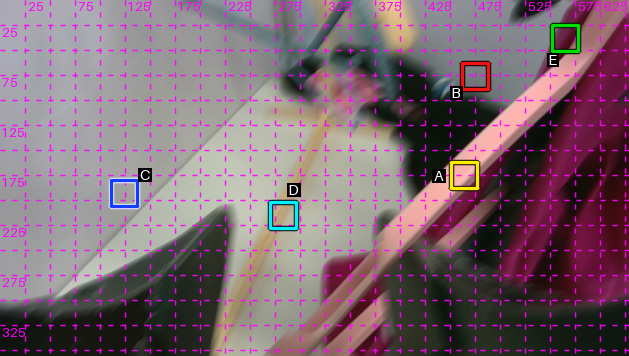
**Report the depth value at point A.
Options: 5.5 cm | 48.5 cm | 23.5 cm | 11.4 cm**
11.4 cm

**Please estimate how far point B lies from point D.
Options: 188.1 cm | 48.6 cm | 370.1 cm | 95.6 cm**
48.6 cm

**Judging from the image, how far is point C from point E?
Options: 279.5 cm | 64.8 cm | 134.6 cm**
64.8 cm

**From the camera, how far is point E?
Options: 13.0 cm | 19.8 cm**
13.0 cm

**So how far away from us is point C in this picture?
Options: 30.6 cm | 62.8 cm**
62.8 cm

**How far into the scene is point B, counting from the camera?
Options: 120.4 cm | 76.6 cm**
76.6 cm

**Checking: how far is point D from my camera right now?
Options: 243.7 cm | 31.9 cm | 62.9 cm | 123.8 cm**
62.9 cm

